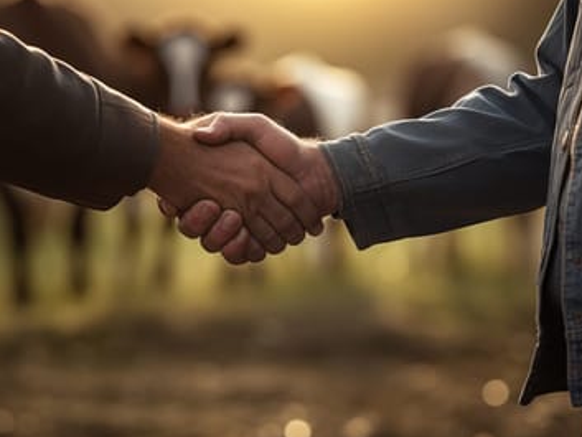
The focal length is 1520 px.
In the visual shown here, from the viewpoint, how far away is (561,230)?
2038 millimetres

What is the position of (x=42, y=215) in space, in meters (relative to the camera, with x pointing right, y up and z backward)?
(-1.80, 0.02, -10.93)

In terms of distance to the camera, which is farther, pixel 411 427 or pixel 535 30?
pixel 535 30

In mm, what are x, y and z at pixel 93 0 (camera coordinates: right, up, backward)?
(-1665, 1832, -12698)

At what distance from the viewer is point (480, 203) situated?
2.54m

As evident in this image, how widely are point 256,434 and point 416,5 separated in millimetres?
39050

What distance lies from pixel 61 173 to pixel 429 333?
6.62 m

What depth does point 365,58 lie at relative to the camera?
132ft

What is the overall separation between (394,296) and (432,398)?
4.10 meters

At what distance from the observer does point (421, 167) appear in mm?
2554

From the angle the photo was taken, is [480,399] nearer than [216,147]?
No

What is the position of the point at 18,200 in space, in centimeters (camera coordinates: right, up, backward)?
(-192, 13, -1063)

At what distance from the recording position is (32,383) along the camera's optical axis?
7183 mm

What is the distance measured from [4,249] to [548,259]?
11897mm

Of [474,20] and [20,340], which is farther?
[474,20]

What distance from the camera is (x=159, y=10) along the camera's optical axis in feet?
168

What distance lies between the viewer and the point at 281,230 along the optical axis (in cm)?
296

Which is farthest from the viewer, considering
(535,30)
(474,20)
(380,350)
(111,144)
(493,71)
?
(474,20)

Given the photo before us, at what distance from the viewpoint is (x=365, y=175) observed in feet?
8.59

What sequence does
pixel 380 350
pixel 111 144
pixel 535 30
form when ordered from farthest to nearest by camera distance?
1. pixel 535 30
2. pixel 380 350
3. pixel 111 144

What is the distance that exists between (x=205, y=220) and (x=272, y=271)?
386 inches

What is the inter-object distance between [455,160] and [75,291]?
8.22 meters

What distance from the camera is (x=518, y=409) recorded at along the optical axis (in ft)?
20.4
